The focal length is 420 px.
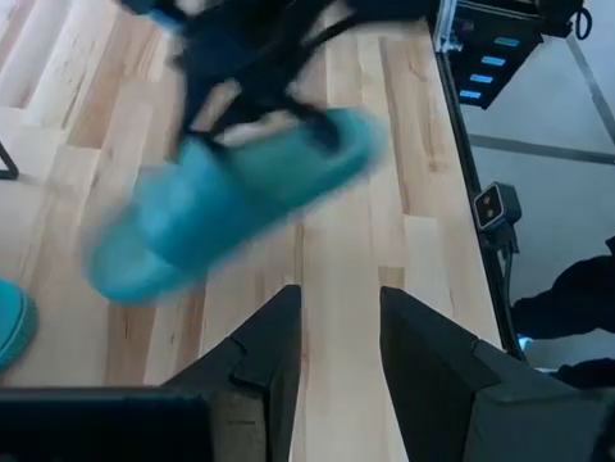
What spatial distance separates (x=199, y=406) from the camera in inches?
1.31

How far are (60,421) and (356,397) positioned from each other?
400mm

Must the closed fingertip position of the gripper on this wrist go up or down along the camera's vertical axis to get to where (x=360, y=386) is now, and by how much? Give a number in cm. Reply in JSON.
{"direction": "down", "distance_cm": 13.3}

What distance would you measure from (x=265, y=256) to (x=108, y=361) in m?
0.180

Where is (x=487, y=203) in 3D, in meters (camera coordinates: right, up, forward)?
(0.217, 0.033, 0.498)

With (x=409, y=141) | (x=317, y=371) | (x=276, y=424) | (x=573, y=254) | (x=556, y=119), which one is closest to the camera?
(x=276, y=424)

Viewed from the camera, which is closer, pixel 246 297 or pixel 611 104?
pixel 246 297

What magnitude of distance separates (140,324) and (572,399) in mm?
403

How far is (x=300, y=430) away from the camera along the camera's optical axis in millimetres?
377

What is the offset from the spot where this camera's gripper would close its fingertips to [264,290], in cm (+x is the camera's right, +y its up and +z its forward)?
(-5.5, -4.2, 32.2)

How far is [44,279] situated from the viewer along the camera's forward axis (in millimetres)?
392

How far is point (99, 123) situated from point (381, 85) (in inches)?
15.23

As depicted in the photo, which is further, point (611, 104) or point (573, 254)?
point (611, 104)

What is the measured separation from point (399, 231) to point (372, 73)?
0.882 feet

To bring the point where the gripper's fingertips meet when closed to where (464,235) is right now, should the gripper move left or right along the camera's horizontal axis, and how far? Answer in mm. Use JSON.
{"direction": "right", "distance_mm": 184}

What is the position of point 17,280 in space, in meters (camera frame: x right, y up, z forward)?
(-0.273, -0.046, 0.387)

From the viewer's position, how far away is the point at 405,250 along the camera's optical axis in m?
0.487

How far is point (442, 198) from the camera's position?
534 millimetres

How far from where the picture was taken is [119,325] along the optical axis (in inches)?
15.25

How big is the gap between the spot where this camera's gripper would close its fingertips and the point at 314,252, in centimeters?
35.4

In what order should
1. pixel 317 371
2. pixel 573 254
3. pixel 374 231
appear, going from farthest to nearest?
pixel 573 254, pixel 374 231, pixel 317 371

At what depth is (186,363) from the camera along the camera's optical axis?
384 mm

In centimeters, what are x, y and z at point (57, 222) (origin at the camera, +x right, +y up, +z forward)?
(-25.5, 0.8, 42.0)

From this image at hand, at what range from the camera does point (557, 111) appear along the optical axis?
1947mm

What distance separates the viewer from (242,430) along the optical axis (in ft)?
0.139

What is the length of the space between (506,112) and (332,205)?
169.8 centimetres

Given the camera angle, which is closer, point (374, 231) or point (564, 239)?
point (374, 231)
